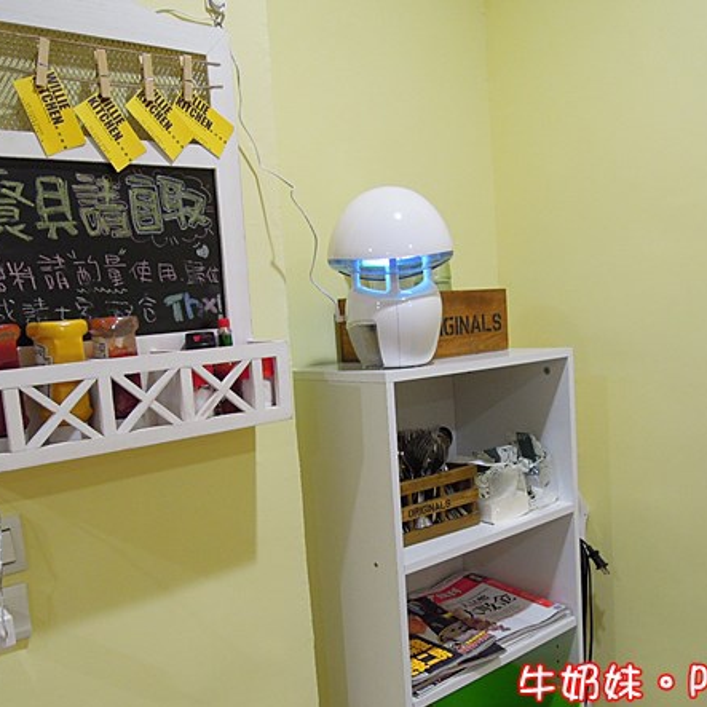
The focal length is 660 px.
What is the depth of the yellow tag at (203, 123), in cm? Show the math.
Edges: (174, 102), (227, 143)
Actual size ≈ 9.3 cm
Size in pixels = √((227 − 174)² + (143 − 102)²) = 67 px
Depth = focal length × actual size / size in pixels = 660 × 9.3 / 67 = 91.6 cm
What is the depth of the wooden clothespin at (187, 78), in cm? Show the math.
Edges: (185, 54), (188, 102)
Actual size ≈ 6.5 cm
Size in pixels = √((188 − 185)² + (102 − 54)²) = 48 px
Depth = focal length × actual size / size in pixels = 660 × 6.5 / 48 = 89.4 cm
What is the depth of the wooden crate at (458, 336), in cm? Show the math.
Edges: (334, 331), (508, 320)
Actual size ≈ 32.6 cm
Size in pixels = √((508 − 334)² + (331 − 320)²) = 174 px
Depth = focal length × actual size / size in pixels = 660 × 32.6 / 174 = 123.7 cm
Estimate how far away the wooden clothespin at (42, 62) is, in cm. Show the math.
Edges: (44, 37), (41, 87)
Actual size ≈ 6.2 cm
Size in pixels = √((44 − 41)² + (87 − 37)²) = 50 px
Depth = focal length × actual size / size in pixels = 660 × 6.2 / 50 = 81.8 cm
